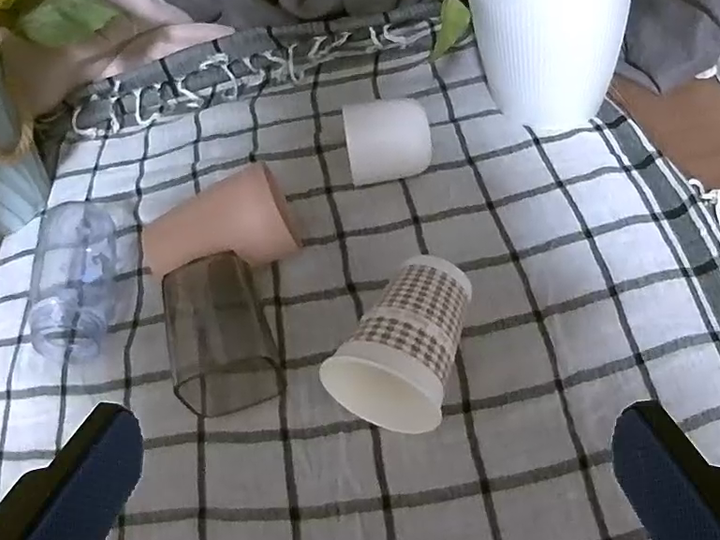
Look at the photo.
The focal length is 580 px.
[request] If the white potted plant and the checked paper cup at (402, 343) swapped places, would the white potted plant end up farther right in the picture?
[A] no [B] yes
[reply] [A] no
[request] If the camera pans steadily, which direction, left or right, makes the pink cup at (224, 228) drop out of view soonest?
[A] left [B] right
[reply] [B] right
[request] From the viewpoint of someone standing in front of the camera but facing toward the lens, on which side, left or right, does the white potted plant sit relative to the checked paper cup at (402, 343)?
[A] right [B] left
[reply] [B] left
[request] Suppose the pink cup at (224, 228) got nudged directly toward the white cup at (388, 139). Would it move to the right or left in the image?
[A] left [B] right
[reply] [B] right
